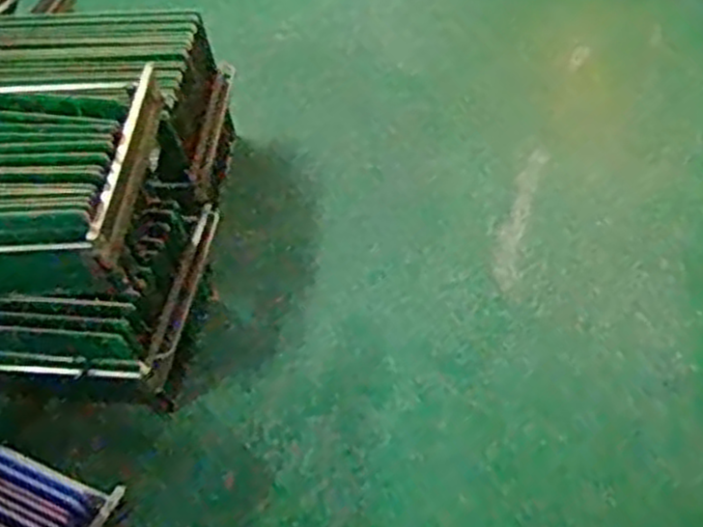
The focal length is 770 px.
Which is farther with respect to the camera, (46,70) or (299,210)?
(299,210)

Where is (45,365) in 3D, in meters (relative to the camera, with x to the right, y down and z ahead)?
(-0.592, 0.192, 1.691)

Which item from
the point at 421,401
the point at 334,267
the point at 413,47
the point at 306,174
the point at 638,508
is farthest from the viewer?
the point at 413,47

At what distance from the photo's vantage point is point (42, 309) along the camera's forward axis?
1.63 m

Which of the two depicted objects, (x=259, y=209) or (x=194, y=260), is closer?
(x=194, y=260)

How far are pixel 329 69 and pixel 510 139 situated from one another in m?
0.70

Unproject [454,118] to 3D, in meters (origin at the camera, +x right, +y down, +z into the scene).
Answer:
(0.339, -0.471, 2.421)

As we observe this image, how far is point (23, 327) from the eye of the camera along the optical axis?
167.4cm

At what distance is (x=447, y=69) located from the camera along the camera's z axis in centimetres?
258.5

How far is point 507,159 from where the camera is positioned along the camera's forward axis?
2.27m

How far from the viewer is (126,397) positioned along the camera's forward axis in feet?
6.03

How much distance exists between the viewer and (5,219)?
1462 millimetres

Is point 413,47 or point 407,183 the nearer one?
point 407,183

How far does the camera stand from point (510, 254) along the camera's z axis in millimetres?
2028

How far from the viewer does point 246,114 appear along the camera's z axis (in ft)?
8.12

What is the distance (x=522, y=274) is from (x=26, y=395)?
1163mm

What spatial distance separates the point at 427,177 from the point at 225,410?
882mm

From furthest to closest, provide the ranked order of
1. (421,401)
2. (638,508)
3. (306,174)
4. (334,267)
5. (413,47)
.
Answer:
(413,47) > (306,174) > (334,267) > (421,401) > (638,508)

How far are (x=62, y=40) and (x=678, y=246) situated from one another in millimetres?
1696

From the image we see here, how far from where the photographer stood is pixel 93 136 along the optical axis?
4.922 feet

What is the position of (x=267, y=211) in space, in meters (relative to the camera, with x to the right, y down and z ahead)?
(-0.219, -0.153, 2.208)

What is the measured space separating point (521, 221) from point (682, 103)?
0.80 metres

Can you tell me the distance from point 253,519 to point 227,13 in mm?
1814
